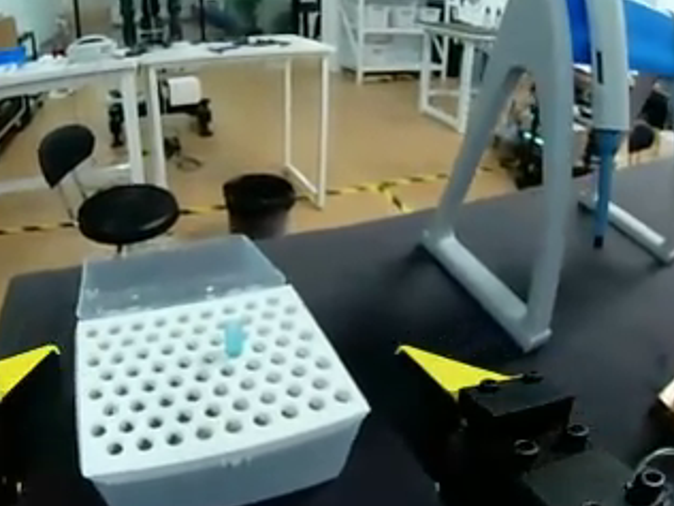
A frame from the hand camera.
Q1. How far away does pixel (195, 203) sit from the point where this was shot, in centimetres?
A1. 208.3 centimetres

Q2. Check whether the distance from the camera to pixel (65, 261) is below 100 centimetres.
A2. no

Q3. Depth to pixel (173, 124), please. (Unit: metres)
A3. 3.020 metres

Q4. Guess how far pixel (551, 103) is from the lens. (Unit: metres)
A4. 0.271 metres

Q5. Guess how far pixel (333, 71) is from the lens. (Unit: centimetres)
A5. 476.2 centimetres

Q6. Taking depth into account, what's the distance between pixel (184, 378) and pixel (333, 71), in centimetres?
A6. 500.1 centimetres

